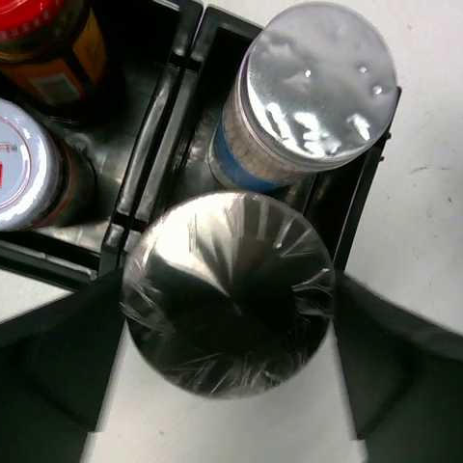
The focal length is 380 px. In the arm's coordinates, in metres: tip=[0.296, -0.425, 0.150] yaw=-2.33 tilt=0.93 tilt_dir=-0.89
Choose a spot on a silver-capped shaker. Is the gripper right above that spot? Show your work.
Silver-capped shaker: pixel (228, 289)
Spot straight below the gripper: (228, 277)
Error right in the image ≈ -0.004 m
Error up in the image ≈ -0.001 m
Image right, in the arm's axes = (cos(yaw), sin(yaw)) = (cos(-2.33), sin(-2.33)) = (-0.688, -0.725)
Image up, in the arm's axes = (-sin(yaw), cos(yaw)) = (0.725, -0.688)
Move = error right * image right + error up * image up = -0.004 * (-0.688, -0.725) + (-0.001) * (0.725, -0.688) = (0.002, 0.004) m
New position = tip + move = (0.296, -0.425) + (0.002, 0.004) = (0.298, -0.421) m
Length of the move = sqrt(0.002^2 + 0.004^2) = 0.004 m
Lined up (within 0.02 m)? 0.004 < 0.02, so yes
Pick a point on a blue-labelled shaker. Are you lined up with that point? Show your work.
Blue-labelled shaker: pixel (312, 87)
Spot straight below the gripper: (228, 277)
Error right in the image ≈ 0.027 m
Error up in the image ≈ 0.068 m
Image right, in the arm's axes = (cos(yaw), sin(yaw)) = (cos(-2.33), sin(-2.33)) = (-0.688, -0.725)
Image up, in the arm's axes = (-sin(yaw), cos(yaw)) = (0.725, -0.688)
Move = error right * image right + error up * image up = 0.027 * (-0.688, -0.725) + 0.068 * (0.725, -0.688) = (0.031, -0.066) m
New position = tip + move = (0.296, -0.425) + (0.031, -0.066) = (0.327, -0.491) m
Length of the move = sqrt(0.031^2 + (-0.066)^2) = 0.073 m
Lined up (within 0.02 m)? 0.073 >= 0.02, so no
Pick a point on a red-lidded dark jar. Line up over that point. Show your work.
Red-lidded dark jar: pixel (17, 24)
Spot straight below the gripper: (228, 277)
Error right in the image ≈ -0.078 m
Error up in the image ≈ 0.092 m
Image right, in the arm's axes = (cos(yaw), sin(yaw)) = (cos(-2.33), sin(-2.33)) = (-0.688, -0.725)
Image up, in the arm's axes = (-sin(yaw), cos(yaw)) = (0.725, -0.688)
Move = error right * image right + error up * image up = -0.078 * (-0.688, -0.725) + 0.092 * (0.725, -0.688) = (0.120, -0.007) m
New position = tip + move = (0.296, -0.425) + (0.120, -0.007) = (0.416, -0.432) m
Length of the move = sqrt(0.120^2 + (-0.007)^2) = 0.120 m
Already lined up (within 0.02 m)? 0.120 >= 0.02, so no
